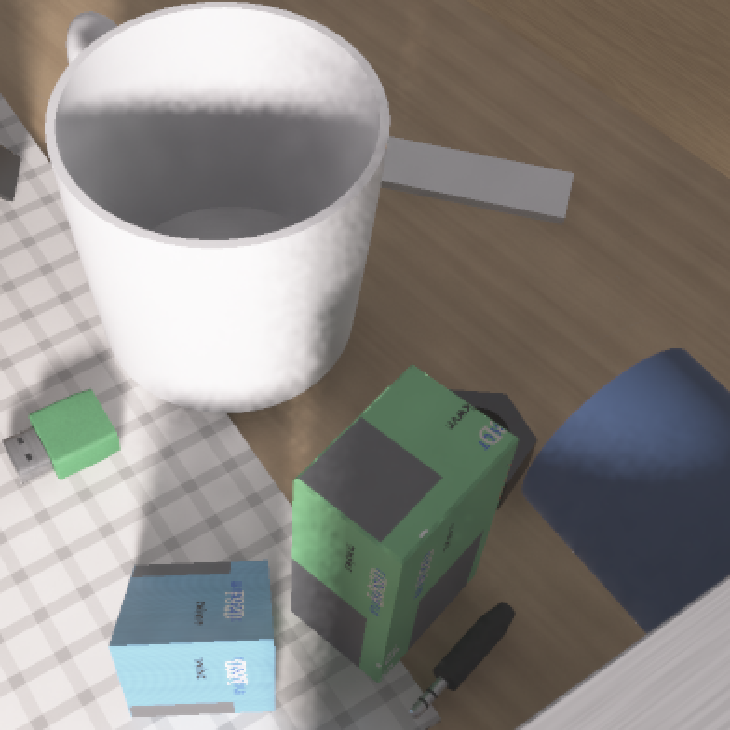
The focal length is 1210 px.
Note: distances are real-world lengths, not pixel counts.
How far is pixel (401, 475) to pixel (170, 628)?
~71 millimetres
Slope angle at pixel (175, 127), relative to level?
~86 deg
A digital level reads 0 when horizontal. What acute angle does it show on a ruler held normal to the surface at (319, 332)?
~4 deg
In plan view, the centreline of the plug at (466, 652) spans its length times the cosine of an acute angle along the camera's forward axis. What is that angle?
~36 deg
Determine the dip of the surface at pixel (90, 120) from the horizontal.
~87 deg
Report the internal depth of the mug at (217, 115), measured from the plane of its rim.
~82 millimetres
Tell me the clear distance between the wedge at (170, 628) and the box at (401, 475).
~6 millimetres
